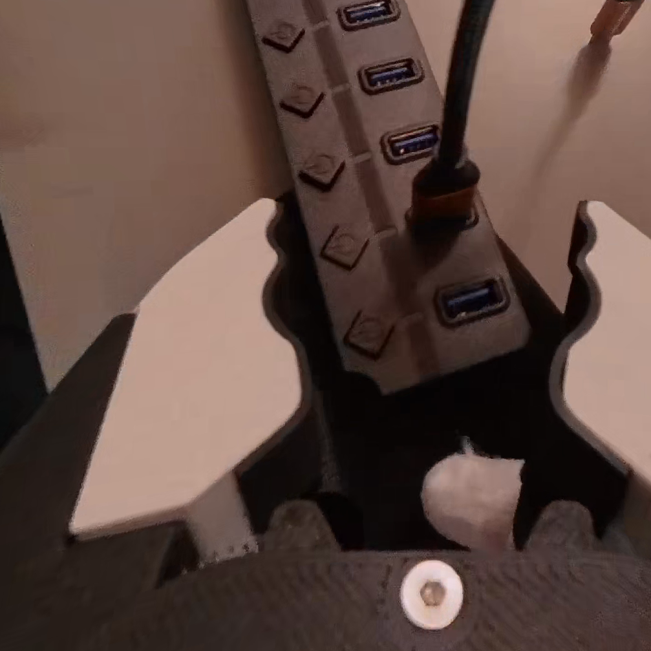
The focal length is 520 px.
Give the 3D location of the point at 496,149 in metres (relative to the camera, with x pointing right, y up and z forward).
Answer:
(0.059, 0.060, 0.163)

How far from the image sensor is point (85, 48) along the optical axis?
0.626 ft

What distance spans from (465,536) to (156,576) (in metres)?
0.074

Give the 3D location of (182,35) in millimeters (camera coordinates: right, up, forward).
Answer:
(-49, 104, 184)

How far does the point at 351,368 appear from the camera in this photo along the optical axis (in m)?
0.127

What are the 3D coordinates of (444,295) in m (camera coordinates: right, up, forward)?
(0.030, 0.008, 0.124)

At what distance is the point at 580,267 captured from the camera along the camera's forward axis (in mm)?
92

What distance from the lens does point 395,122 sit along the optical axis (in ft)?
0.437

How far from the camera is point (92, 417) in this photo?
82mm

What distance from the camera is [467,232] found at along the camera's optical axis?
12.4 centimetres

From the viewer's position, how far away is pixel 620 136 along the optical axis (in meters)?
0.154

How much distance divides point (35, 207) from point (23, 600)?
0.160 m

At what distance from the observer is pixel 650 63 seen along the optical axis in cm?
15.1

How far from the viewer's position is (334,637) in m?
0.053
